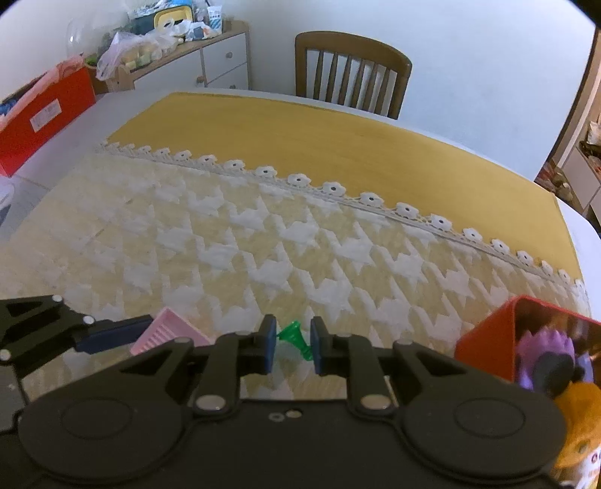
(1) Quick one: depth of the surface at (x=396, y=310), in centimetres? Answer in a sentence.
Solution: Seen from the camera, the surface at (x=396, y=310) lies at a depth of 18.5 centimetres.
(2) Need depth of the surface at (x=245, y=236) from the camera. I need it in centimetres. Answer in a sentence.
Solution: The camera is separated from the surface at (x=245, y=236) by 22.1 centimetres.
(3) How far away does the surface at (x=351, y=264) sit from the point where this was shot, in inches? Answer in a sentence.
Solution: The estimated depth of the surface at (x=351, y=264) from the camera is 8.1 inches.
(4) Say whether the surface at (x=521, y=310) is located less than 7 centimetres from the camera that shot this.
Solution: no
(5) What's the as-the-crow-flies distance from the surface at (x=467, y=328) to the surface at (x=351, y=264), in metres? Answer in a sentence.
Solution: The actual distance between the surface at (x=467, y=328) and the surface at (x=351, y=264) is close to 0.104 metres.
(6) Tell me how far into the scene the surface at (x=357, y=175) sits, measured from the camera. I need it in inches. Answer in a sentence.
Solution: The surface at (x=357, y=175) has a depth from the camera of 10.5 inches.
